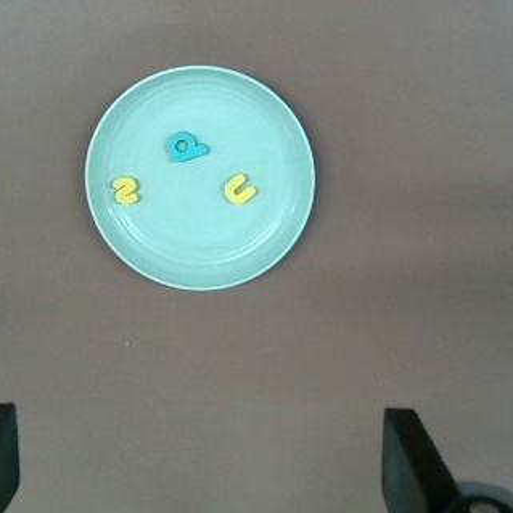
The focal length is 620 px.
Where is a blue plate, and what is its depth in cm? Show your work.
Pixel: (198, 225)
Opposite edges: (86, 178), (314, 178)
Span in the image = 314 - 86 = 228 px
Physical span: about 19.9 cm
Depth = focal length * physical span / span in the image = 620 * 19.9 / 228 = 54.1 cm
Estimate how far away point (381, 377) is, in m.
0.61
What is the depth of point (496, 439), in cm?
62.1
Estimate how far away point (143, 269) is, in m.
0.56
